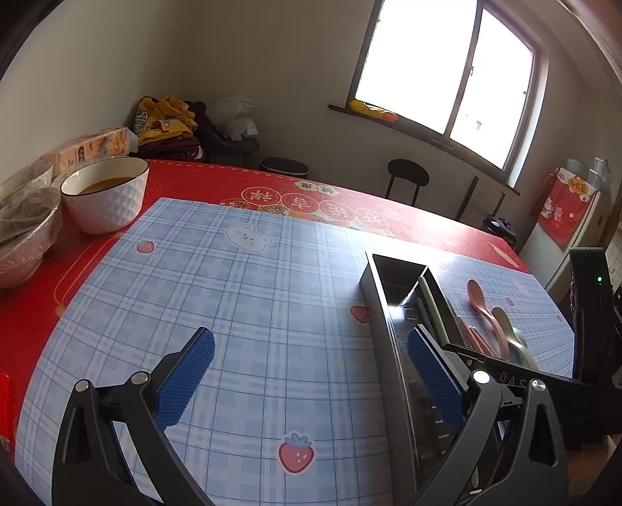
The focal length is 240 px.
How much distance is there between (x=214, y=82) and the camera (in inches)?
34.99

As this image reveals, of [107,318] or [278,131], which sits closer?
[107,318]

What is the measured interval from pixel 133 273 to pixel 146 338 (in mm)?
88

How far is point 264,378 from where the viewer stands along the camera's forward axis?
0.17 metres

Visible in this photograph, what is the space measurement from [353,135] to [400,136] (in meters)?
0.27

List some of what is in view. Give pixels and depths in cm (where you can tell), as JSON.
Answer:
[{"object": "tray", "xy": [377, 304], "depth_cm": 22.4}, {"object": "wrapped bowl", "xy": [23, 225]}, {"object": "red tablecloth", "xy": [194, 179], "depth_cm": 42.8}, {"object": "tissue pack", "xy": [89, 146]}]

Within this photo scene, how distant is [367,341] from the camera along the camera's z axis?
0.22 metres

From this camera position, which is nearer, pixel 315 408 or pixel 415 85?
pixel 315 408

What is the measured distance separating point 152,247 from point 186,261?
0.06m

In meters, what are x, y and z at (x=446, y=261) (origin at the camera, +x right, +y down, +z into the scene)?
(0.259, 0.005, 0.399)

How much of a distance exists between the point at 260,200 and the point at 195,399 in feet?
1.12

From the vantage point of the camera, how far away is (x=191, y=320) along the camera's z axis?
7.50 inches

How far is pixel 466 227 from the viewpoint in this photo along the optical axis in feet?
2.00

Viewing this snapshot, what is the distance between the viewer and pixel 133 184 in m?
0.23

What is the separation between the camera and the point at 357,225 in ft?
1.38

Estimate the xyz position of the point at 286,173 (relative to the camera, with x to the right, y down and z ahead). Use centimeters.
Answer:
(-10.0, -37.3, 100.6)

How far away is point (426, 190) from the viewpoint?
1.30 metres

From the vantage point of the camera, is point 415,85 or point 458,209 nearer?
point 415,85
